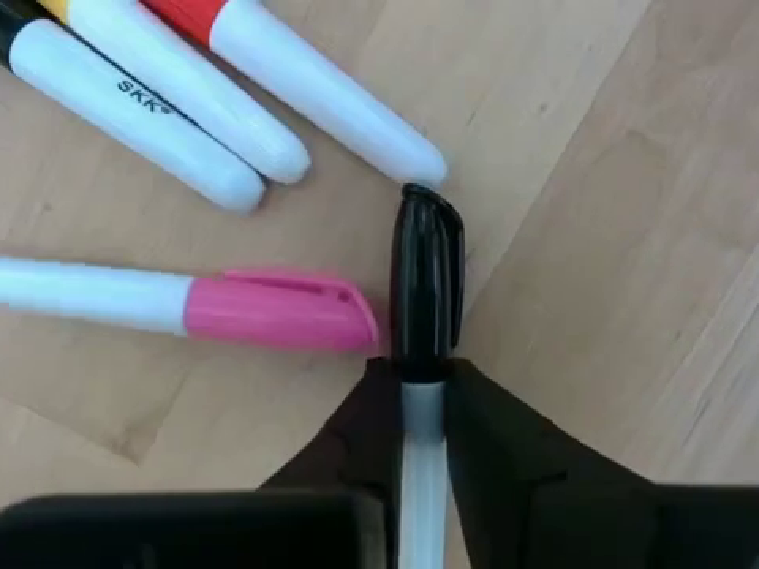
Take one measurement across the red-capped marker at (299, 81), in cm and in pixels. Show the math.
Real span ≈ 1.0 cm
Edges: (286, 101), (319, 54)
Span in the image = √((319 − 286)² + (101 − 54)²) = 57 px
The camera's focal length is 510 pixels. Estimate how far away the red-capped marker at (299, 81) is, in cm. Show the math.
Depth = focal length × real span / span in the image = 510 × 1.0 / 57 = 8.9 cm
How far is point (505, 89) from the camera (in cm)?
10.2
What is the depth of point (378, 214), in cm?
10.4
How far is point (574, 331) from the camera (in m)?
0.107
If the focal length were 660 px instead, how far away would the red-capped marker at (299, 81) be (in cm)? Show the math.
Depth = focal length × real span / span in the image = 660 × 1.0 / 57 = 11.6 cm
